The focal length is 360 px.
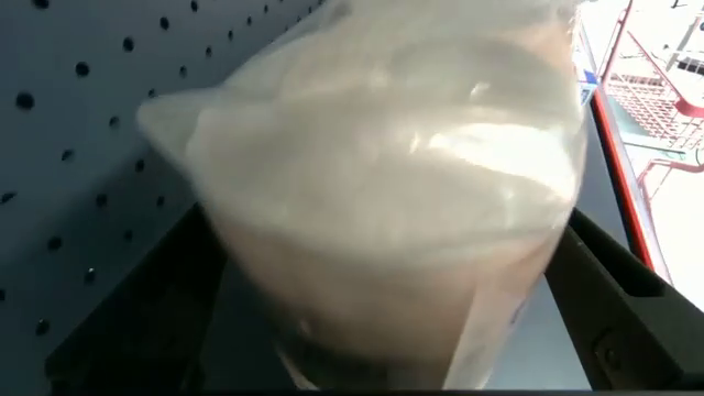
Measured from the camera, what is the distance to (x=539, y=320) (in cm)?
23.0

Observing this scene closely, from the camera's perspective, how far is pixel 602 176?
30.8 cm

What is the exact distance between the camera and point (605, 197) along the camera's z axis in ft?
0.961

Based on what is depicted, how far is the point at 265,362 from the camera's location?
8.41 inches

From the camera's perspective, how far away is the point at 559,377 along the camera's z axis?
206 mm

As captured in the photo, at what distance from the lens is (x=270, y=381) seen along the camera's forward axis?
0.683 ft

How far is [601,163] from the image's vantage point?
320 millimetres

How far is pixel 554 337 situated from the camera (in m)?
0.222
